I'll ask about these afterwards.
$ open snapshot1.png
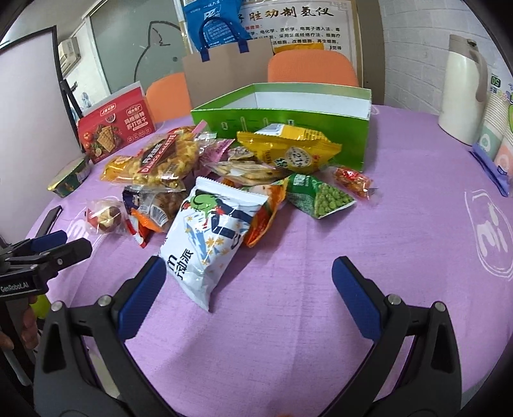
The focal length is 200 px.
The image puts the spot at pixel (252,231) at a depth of 15.0cm.
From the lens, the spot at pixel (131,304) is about 6.3cm away.
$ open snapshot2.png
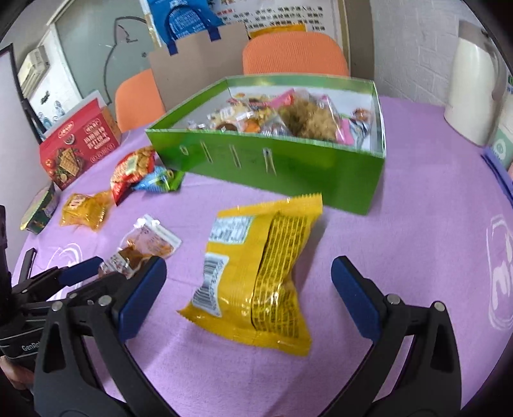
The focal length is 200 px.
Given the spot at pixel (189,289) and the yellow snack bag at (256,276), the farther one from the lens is the spot at pixel (189,289).
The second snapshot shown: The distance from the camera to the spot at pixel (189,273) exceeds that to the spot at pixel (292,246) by 4.2cm.
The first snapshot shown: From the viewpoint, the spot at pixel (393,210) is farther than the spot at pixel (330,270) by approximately 2.4cm.
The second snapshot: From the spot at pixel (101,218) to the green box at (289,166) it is 25.8cm.
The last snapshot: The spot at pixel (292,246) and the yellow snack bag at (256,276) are 2.9cm apart.
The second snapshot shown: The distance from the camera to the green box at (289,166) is 16.0cm.
